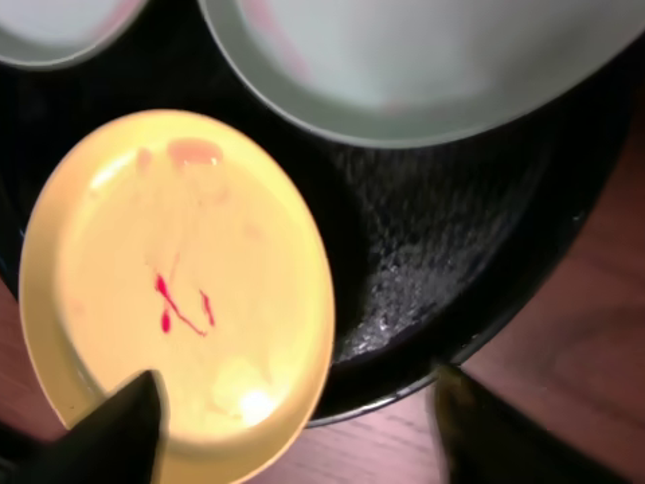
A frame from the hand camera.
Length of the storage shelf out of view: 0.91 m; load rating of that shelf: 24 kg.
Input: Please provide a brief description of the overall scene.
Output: A yellow dish and two pale, greenish-grey dishes are arranged on or over a dark, rounded tray. The tray rests on a reddish-brown surface that resembles wood. Two blurred, dark gripper fingers are visible along the lower edge of the view.
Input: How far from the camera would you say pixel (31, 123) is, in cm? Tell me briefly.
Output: About 24.6 cm.
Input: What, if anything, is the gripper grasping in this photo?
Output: The gripper's jaws are apart and do not appear to be grasping anything.
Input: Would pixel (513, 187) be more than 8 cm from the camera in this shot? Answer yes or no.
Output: yes
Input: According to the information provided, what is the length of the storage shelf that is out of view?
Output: The storage shelf is stated to be 0.91 m long.
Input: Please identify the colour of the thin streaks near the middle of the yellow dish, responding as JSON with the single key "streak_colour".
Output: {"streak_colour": "red"}
